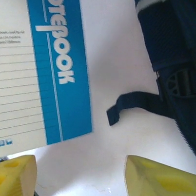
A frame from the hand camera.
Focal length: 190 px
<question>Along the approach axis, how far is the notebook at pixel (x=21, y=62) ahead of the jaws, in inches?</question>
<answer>~4.7 inches</answer>
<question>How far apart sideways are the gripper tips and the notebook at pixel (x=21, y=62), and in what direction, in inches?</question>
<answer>2.4 inches left</answer>
